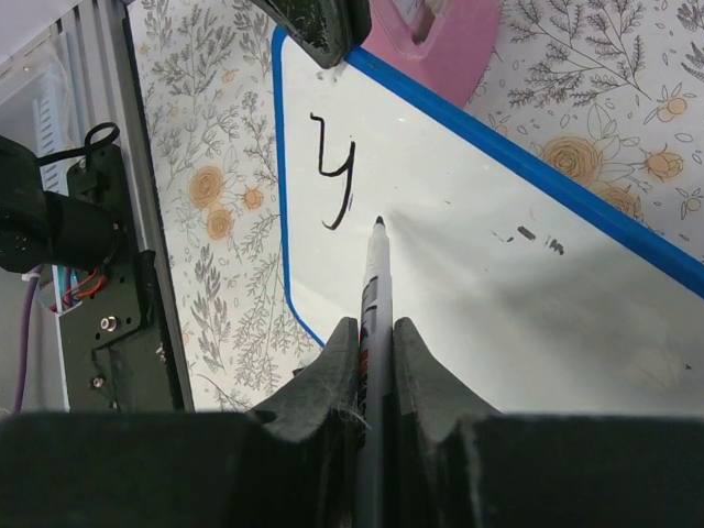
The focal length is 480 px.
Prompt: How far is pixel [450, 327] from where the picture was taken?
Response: The depth is 19.5 cm.

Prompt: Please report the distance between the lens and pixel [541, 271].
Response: Looks like 14.5 cm.

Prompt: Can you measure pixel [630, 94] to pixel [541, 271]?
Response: roughly 22.2 cm

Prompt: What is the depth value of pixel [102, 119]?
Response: Estimated at 51.9 cm.

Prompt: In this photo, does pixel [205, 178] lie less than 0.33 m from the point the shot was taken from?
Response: No.

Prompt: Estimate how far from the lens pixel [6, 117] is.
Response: That's 59.8 cm.

